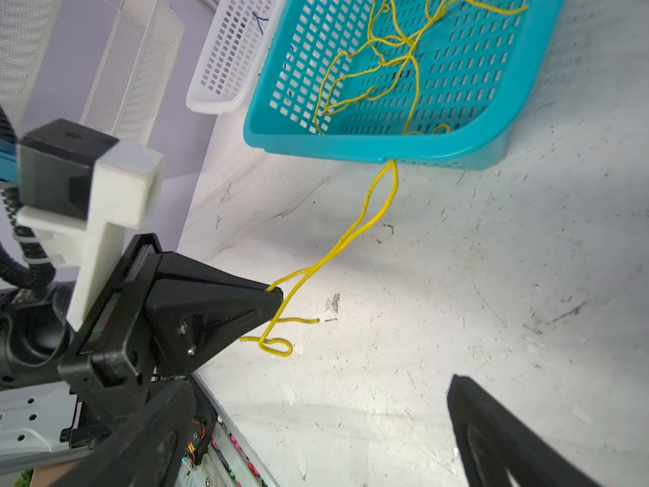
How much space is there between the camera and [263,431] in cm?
32.0

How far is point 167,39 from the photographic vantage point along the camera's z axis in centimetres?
48.7

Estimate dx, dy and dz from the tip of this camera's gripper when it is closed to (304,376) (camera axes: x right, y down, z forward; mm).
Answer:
(-19, 86, 203)

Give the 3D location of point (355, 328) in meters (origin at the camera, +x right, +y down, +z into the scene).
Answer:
(0.029, 0.077, 0.269)

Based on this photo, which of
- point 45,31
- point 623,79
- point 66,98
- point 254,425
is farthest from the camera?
point 66,98

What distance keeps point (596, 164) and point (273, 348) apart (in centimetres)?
33.0

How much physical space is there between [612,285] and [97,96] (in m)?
0.77

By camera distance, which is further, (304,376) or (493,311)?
(304,376)

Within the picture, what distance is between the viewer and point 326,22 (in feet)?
1.03

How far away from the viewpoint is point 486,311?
0.20 meters

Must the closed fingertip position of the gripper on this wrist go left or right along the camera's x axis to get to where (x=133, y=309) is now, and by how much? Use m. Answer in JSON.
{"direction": "left", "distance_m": 0.098}

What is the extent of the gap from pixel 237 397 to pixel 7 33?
0.57m

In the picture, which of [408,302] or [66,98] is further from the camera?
[66,98]

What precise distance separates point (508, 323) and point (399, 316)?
0.08m

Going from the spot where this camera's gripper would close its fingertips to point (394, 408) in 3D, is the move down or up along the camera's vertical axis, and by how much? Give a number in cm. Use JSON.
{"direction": "down", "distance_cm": 7.8}

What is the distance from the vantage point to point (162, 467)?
0.266 ft

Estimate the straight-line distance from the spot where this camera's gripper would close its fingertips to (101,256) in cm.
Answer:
11.7

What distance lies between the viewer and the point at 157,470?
80mm

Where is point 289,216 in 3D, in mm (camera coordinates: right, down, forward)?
(-49, -36, 378)

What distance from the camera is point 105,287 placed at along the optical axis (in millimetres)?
153

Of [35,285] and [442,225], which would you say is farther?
[442,225]

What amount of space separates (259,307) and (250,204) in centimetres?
30.7

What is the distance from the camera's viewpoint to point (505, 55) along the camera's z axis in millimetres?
229

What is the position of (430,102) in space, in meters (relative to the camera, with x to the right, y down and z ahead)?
(0.102, -0.128, 0.264)

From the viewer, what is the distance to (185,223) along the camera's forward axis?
25.38 inches

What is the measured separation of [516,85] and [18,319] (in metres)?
0.27

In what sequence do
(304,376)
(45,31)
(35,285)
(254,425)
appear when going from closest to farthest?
1. (35,285)
2. (304,376)
3. (254,425)
4. (45,31)
